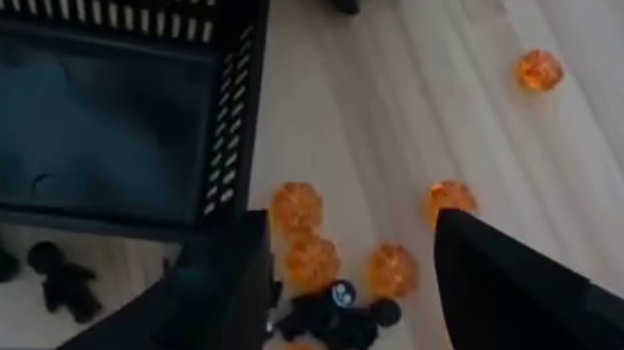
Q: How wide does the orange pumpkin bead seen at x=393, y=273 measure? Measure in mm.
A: 22mm
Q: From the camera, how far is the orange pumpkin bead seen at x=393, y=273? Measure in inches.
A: 9.8in
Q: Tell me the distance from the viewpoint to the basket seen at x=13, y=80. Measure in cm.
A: 24.6cm
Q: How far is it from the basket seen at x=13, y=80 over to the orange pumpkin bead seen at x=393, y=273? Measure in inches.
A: 7.2in
